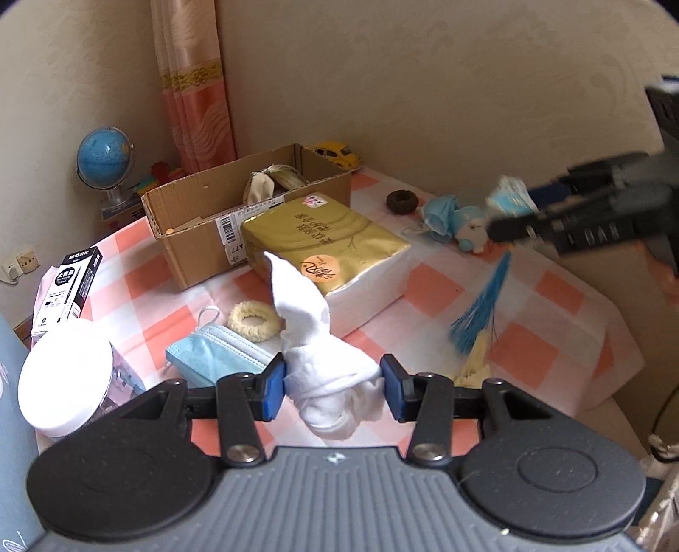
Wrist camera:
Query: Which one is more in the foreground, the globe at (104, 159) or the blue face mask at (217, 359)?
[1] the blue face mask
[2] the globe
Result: 1
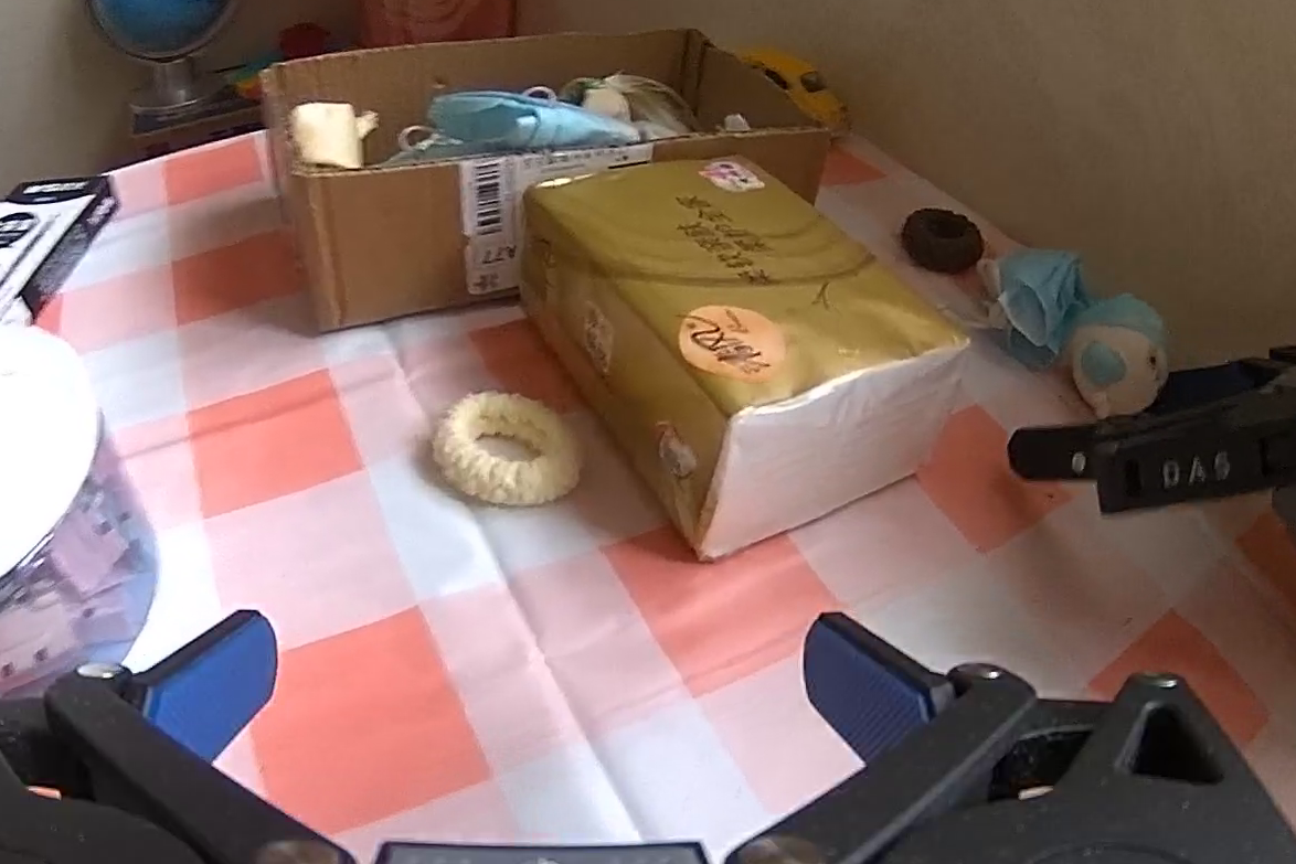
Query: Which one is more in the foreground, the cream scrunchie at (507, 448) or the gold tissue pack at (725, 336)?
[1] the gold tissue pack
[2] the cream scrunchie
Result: 1
